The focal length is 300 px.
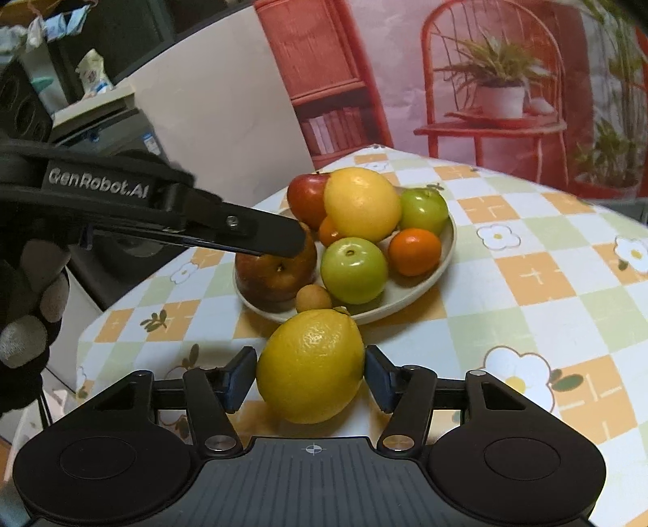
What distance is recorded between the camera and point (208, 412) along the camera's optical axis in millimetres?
68

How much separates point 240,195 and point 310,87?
655 mm

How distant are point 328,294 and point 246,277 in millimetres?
63

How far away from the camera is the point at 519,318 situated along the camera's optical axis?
168 mm

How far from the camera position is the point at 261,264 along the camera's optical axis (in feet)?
0.71

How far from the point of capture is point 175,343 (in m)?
0.26

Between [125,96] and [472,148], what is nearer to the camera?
[472,148]

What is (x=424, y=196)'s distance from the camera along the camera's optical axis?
0.733ft

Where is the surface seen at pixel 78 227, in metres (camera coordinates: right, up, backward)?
(-0.096, 0.023, -0.096)

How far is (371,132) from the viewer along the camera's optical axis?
0.66m

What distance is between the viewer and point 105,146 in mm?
773

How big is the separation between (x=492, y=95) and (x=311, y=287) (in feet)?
2.35

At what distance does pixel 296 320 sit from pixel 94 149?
1027mm

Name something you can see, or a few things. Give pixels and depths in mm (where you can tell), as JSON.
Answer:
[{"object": "checked worktop", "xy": [527, 300], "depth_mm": 175}, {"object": "plate", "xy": [444, 247]}]

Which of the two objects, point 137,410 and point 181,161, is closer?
point 137,410

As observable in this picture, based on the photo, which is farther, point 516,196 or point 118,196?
point 516,196

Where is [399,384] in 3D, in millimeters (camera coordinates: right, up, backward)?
(29, -33, -93)

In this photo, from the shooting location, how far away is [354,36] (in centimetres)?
50.8
